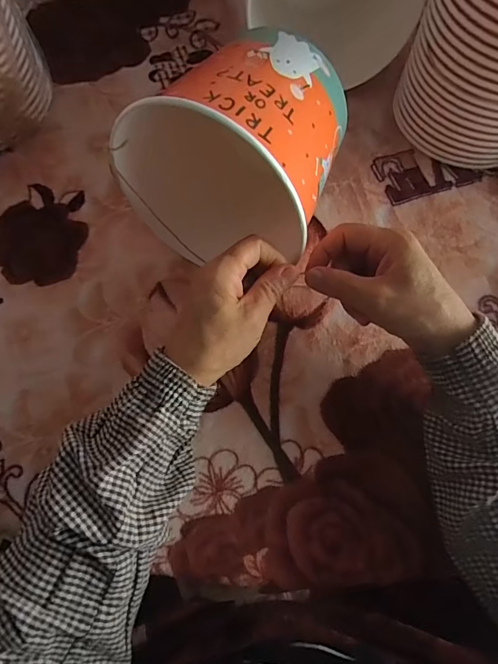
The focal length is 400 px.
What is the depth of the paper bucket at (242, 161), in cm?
31.9
